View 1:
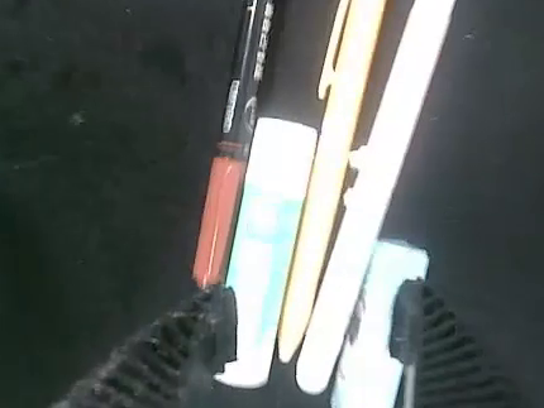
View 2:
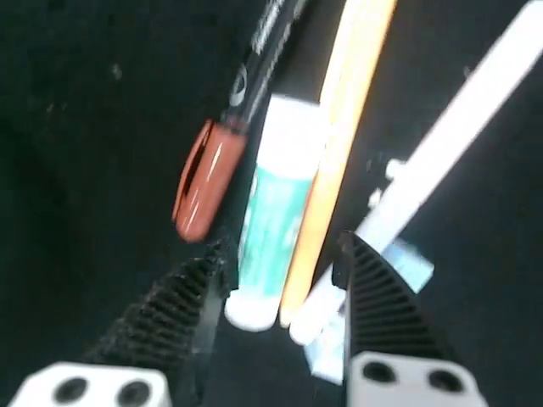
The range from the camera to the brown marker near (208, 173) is 5.2 inches.
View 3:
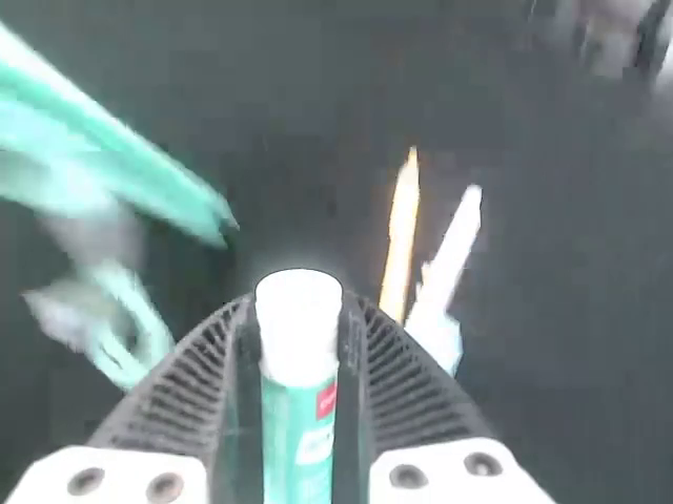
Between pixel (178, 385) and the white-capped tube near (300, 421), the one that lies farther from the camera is the white-capped tube near (300, 421).
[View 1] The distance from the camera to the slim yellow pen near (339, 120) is 7.5 inches.
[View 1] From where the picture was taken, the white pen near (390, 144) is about 7.5 inches away.
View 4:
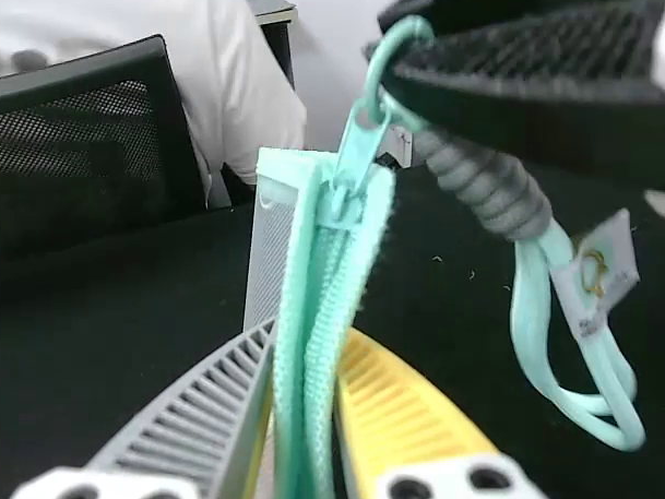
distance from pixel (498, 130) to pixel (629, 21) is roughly 1.0 inches
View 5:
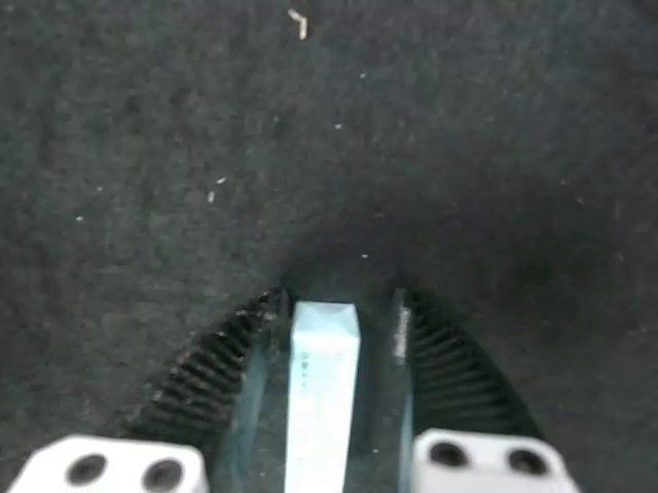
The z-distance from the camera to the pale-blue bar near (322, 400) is 4.6 inches.
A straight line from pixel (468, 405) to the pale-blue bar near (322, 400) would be 1.6 inches long.
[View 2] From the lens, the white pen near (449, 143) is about 4.9 inches away.
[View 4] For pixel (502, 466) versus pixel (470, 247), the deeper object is pixel (470, 247).
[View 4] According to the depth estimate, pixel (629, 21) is 3.2 inches from the camera.
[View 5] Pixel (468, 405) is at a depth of 3.5 inches.
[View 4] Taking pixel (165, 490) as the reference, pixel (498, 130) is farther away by 0.9 inches.
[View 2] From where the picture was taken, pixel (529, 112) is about 5.2 inches away.
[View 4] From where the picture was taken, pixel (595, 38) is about 3.3 inches away.
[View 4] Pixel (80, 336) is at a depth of 14.9 inches.
